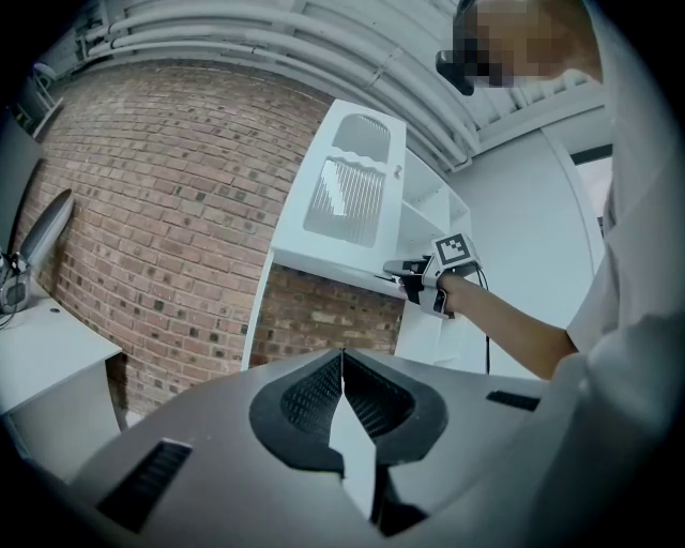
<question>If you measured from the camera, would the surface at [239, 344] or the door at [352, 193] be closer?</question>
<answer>door at [352, 193]</answer>
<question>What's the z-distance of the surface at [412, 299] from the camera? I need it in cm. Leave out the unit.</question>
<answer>35.9</answer>
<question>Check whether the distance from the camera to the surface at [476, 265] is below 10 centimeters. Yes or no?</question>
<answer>No.</answer>
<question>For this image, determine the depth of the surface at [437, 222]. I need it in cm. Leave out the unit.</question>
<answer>76.7</answer>
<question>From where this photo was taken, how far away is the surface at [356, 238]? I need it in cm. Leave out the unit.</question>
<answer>40.8</answer>
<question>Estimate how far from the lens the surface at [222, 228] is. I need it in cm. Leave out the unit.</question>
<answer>56.0</answer>
